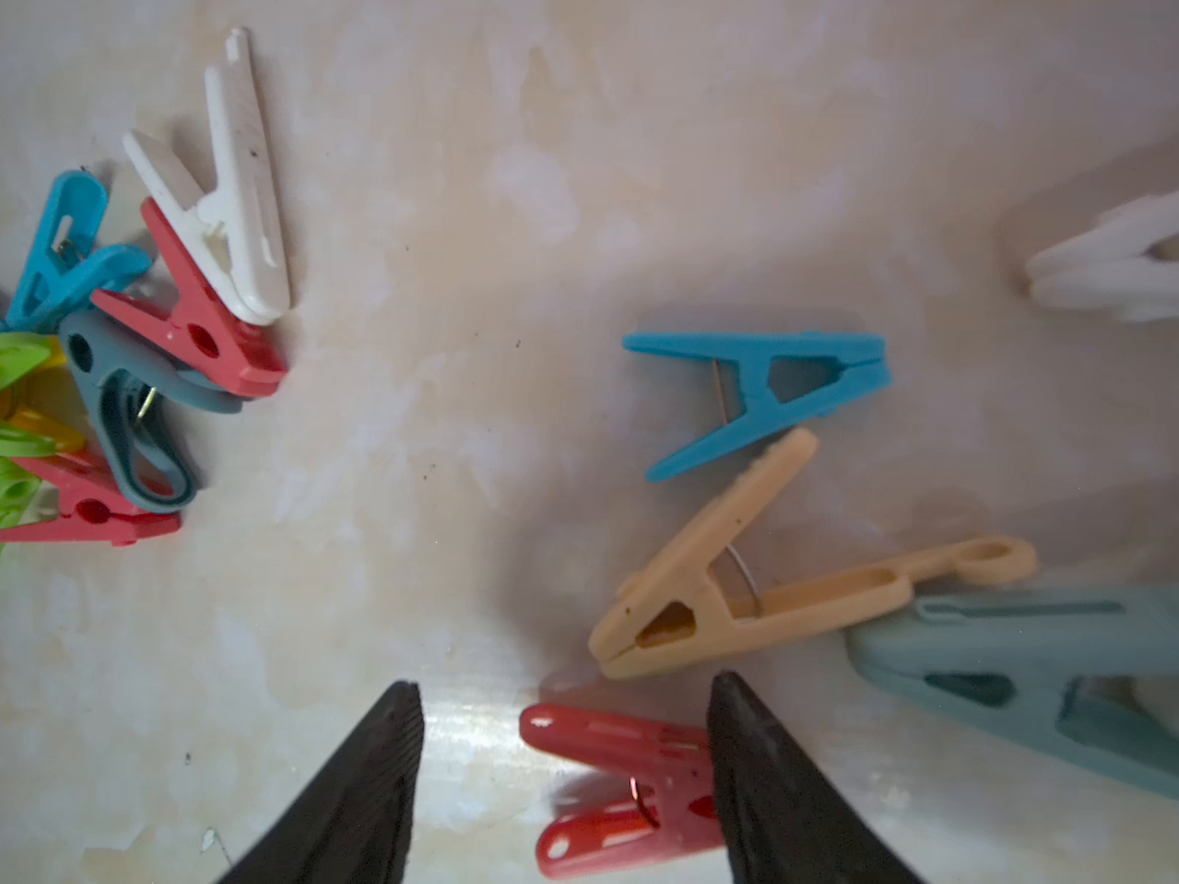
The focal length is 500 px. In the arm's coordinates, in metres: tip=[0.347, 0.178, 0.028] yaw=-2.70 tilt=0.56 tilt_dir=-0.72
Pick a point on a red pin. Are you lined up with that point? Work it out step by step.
Red pin: at (679, 804)
Where the gripper would land: (594, 670)
Offset right in the picture: about 0.019 m
Offset up in the picture: about -0.020 m
Picture right, in the arm's axes = (cos(yaw), sin(yaw)) = (cos(-2.70), sin(-2.70)) = (-0.904, -0.427)
Picture up, in the arm's axes = (-sin(yaw), cos(yaw)) = (0.427, -0.904)
Move = offset right * picture right + offset up * picture up = 0.019 * (-0.904, -0.427) + (-0.020) * (0.427, -0.904) = (-0.026, 0.010) m
Target = tip + move = (0.347, 0.178) + (-0.026, 0.010) = (0.321, 0.188) m
Length of the move = sqrt((-0.026)^2 + 0.010^2) = 0.028 m
Lined up (within 0.02 m)? 0.028 >= 0.02, so no
